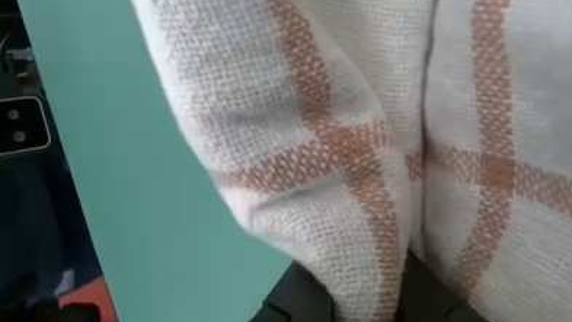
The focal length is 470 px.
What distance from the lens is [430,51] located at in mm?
103

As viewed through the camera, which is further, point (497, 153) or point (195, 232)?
point (195, 232)

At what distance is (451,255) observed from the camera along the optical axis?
4.01 inches

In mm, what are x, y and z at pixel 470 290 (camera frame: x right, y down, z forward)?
(40, 28, 98)

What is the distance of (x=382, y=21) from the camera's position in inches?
3.92

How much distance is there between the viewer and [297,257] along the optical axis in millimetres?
85

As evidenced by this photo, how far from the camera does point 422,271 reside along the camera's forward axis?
0.087 m

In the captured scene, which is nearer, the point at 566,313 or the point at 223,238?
the point at 566,313

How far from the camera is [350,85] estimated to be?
0.303 feet

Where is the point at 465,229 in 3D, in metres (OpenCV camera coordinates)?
(0.038, 0.015, 0.100)

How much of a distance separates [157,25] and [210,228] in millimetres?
114

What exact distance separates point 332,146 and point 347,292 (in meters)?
0.027

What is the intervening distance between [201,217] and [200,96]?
11.3 centimetres

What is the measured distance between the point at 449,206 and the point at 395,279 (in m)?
0.031

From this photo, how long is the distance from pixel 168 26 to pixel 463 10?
5.7 cm

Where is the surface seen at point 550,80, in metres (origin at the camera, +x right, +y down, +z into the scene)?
(0.047, -0.014, 0.083)

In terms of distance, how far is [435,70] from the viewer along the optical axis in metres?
0.100

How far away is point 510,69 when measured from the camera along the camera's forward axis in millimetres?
88

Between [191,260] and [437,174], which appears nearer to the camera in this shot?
[437,174]

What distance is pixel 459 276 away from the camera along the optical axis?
10.0 centimetres
